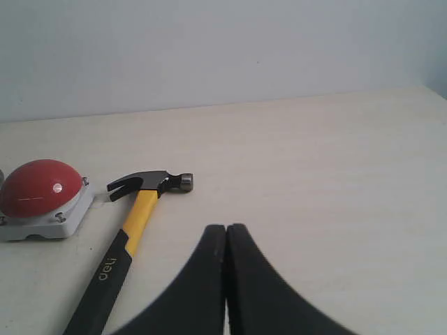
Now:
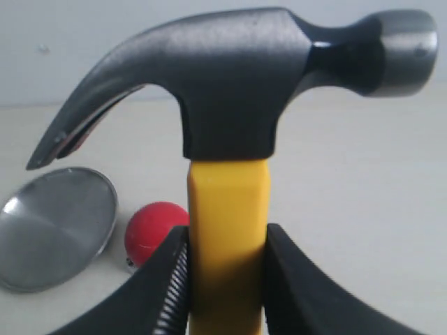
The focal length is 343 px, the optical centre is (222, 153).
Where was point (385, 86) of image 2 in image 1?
moved
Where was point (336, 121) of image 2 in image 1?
[236, 119]
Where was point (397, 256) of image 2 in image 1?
[288, 198]
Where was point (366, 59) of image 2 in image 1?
moved
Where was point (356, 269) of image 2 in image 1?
[250, 211]
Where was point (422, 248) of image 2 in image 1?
[310, 191]
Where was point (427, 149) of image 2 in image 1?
[311, 130]
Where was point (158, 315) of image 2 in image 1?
on the gripper
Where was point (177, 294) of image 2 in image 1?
on the gripper
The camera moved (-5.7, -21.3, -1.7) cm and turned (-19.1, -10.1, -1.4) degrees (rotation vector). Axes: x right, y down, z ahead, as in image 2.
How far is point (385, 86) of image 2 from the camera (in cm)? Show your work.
In image 1: it moved, so can't triangulate
Estimated depth: about 8.8 cm
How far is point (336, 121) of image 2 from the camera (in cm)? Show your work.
In image 1: (236, 119)
Lens distortion: small
Without the rotation = (236, 119) rotated by (19.1, 10.1, 1.4) degrees = (305, -7)
Parallax in y = -7 - 121 = -128 px
Pixels from centre = -7 - 153 = -160 px
Depth = (focal length * move down - pixels from centre * move ahead) / parallax = (343 * (-21.3) - (-160) * (-1.7)) / (-128) = (-7305.9 - 272) / (-128) = -7577.9 / (-128) = 59.2 cm
